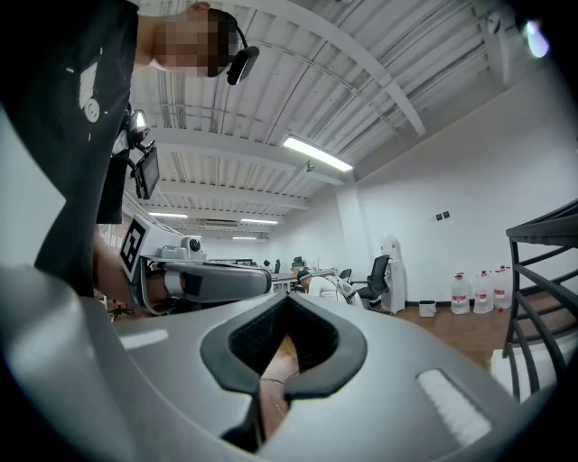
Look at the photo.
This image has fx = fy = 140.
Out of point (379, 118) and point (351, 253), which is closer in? point (379, 118)
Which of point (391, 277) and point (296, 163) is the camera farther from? point (296, 163)
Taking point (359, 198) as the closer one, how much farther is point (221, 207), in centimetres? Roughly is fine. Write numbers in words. one hundred seventy-one centimetres
